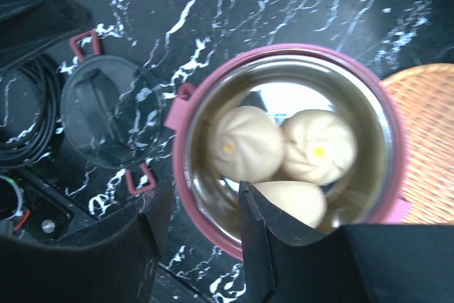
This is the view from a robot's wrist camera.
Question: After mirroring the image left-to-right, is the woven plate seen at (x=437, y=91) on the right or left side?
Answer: left

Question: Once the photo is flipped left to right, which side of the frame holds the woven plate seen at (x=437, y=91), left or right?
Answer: left

